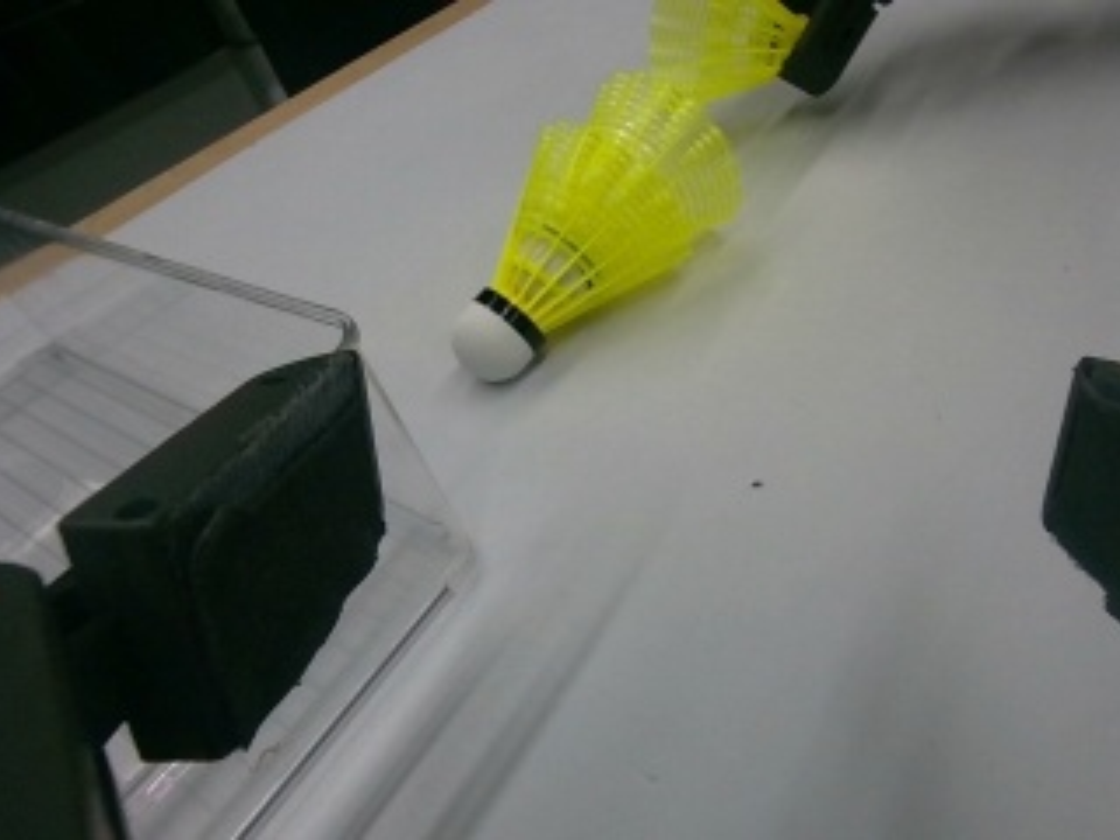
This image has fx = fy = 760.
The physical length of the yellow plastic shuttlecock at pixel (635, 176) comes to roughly 0.103 metres.
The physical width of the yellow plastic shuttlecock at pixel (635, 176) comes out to 0.049 metres.
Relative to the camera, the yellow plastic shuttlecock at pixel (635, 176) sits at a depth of 0.246 metres.
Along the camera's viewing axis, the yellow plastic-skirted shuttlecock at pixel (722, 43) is 0.302 metres out.
